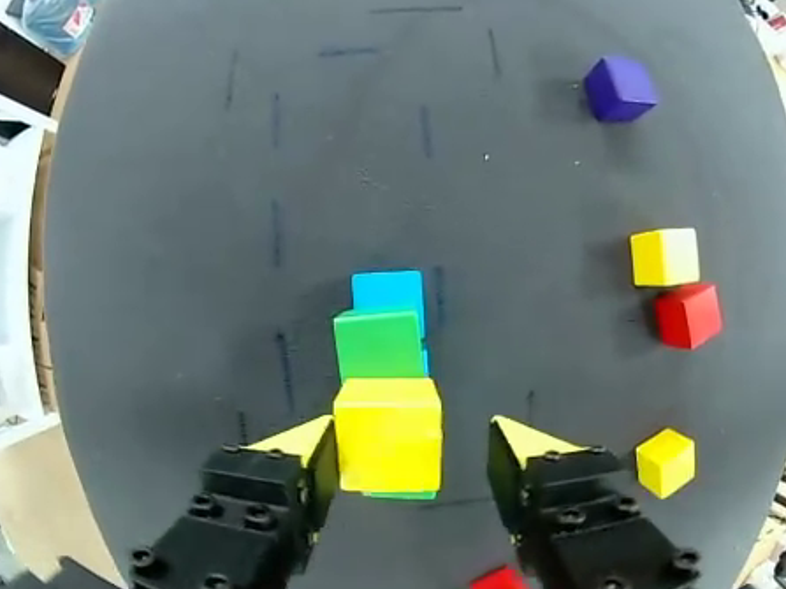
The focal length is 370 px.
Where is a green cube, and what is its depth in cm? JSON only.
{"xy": [378, 343], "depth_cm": 13.0}
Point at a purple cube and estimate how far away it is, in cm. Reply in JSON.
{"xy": [619, 90], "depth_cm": 16.2}
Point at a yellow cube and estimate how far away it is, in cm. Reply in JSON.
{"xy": [667, 458], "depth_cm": 16.7}
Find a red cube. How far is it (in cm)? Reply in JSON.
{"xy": [690, 319], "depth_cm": 16.3}
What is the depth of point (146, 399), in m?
0.18
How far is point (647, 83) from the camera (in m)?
0.16
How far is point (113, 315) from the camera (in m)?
0.18
